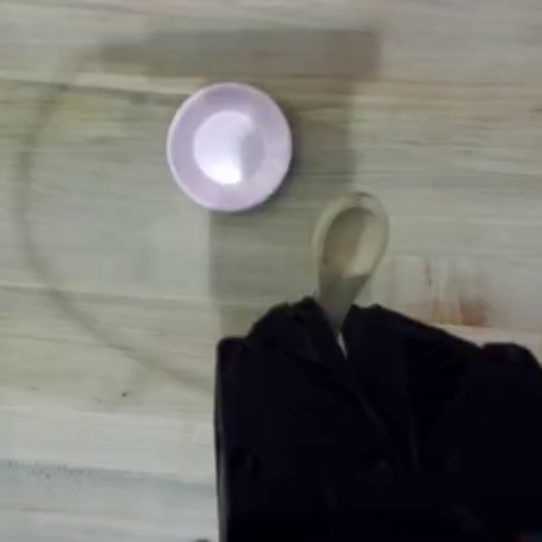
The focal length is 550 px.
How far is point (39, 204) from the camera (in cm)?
37.1
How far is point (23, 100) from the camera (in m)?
0.35
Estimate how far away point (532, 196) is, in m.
0.36
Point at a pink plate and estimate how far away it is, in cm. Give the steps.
Location: (231, 140)
Endpoints: (229, 83), (229, 211)
Size in the image = 211 - 83 = 128 px
Real size: about 7.9 cm
Distance from the camera = focal length * real size / size in the image = 550 * 7.9 / 128 = 33.9 cm
